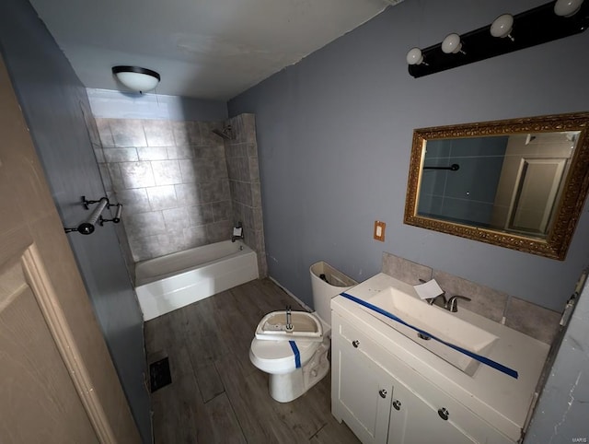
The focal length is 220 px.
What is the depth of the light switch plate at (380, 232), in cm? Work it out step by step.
Opposite edges: (380, 220), (379, 241)
True size: about 12.8 cm
Size in the image = sqrt((380 - 379)^2 + (241 - 220)^2) = 21 px
Distance = focal length * true size / size in the image = 220 * 12.8 / 21 = 134.1 cm
